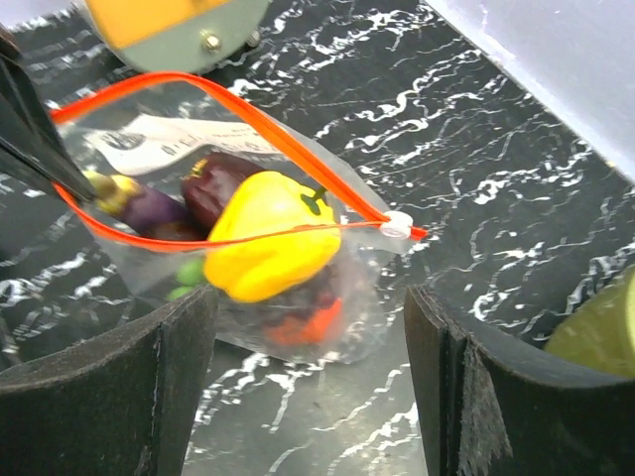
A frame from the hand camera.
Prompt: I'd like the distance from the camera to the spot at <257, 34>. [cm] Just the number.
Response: 60.6

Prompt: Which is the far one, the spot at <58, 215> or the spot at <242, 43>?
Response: spot at <242, 43>

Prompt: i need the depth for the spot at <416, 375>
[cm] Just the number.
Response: 12.8

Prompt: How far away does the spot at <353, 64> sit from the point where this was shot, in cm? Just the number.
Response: 61.5

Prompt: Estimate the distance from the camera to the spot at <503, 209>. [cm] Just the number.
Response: 51.8

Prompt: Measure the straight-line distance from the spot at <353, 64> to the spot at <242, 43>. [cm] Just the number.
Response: 15.7

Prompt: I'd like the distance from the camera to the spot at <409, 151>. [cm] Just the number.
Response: 55.1

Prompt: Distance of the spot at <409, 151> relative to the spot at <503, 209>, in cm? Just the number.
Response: 13.8

